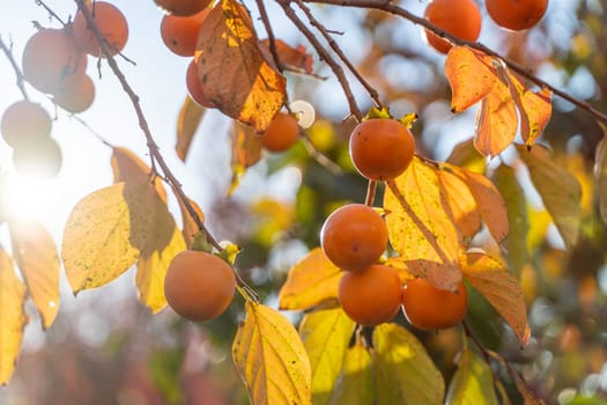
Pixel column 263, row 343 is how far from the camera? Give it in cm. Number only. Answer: 85.6
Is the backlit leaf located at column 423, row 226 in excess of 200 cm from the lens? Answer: No
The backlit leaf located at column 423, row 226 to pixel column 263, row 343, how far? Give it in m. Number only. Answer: 0.149
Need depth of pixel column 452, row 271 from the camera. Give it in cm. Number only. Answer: 83.1
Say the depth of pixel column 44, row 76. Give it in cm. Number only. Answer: 85.6
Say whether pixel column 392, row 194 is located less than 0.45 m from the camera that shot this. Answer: No
